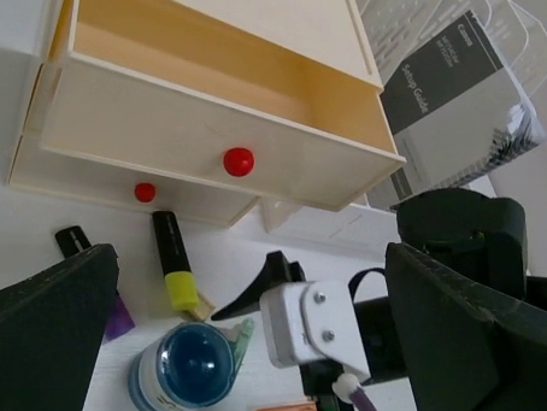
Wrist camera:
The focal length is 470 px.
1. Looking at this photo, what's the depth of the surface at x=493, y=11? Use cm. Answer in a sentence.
The surface at x=493, y=11 has a depth from the camera of 61.7 centimetres.
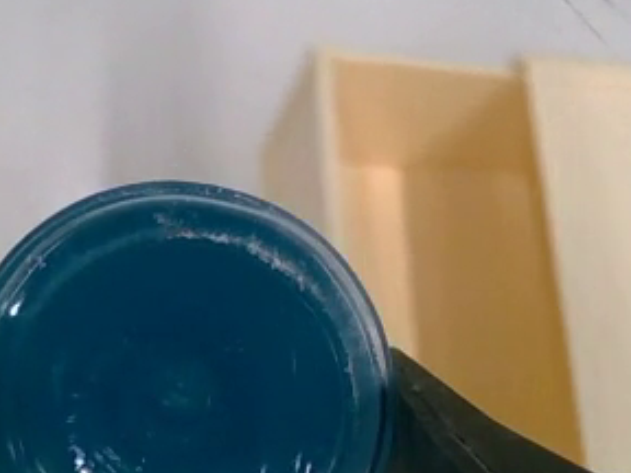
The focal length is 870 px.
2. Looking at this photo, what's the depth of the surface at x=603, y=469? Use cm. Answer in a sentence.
The surface at x=603, y=469 has a depth from the camera of 24.4 centimetres.
